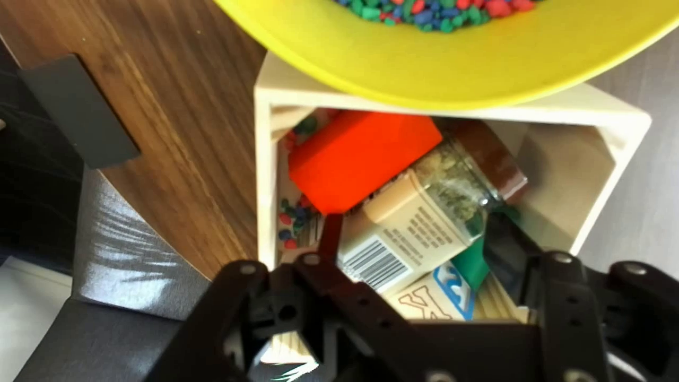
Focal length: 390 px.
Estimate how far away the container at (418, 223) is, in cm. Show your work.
Real size ≈ 4.4 cm
Edges: (396, 177), (463, 250)
Size in pixels = √((463 − 396)² + (250 − 177)²) = 99 px
Distance from the camera = focal length × real size ÷ size in pixels = 390 × 4.4 ÷ 99 = 17.3 cm
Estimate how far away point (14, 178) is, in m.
1.33
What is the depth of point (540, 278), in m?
0.12
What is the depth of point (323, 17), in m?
0.12
